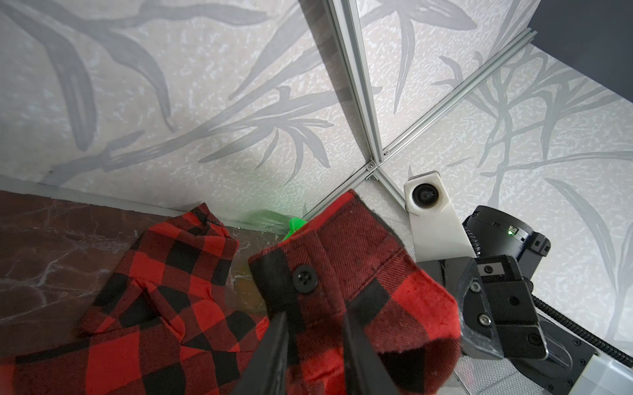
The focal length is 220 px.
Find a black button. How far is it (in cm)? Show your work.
Position in the image: (304, 276)
Edges: (292, 279), (317, 279)
Size in the image = 317 - 292 = 25 px
Real size ≈ 1.1 cm
Distance from the camera = focal length × real size / size in the image = 220 × 1.1 / 25 = 9.7 cm
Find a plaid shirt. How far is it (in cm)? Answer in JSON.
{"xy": [168, 342], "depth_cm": 23.5}
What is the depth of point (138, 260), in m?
0.272
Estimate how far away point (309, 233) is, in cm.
10.5
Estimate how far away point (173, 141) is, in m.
0.318
